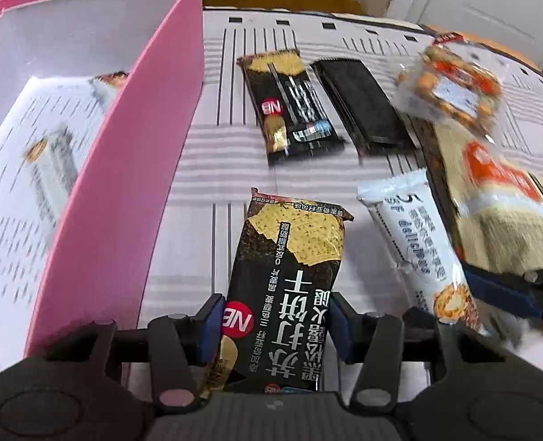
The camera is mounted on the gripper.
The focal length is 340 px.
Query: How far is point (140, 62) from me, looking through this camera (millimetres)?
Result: Somewhere near 133 millimetres.
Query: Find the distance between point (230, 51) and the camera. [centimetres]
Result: Estimated at 30.1 centimetres.
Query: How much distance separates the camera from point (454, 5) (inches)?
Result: 37.6 inches or so.
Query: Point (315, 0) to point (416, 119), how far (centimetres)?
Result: About 124.0 centimetres apart.
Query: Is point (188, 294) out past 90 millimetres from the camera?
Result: Yes
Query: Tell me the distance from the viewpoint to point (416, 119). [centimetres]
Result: Roughly 25.8 centimetres from the viewpoint.
